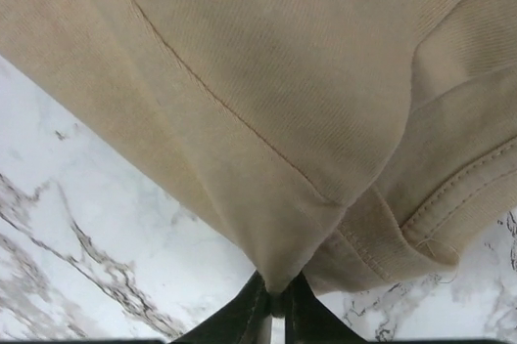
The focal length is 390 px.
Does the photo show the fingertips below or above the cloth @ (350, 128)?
below

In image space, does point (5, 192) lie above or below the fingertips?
above

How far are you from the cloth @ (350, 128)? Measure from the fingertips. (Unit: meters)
0.071 meters

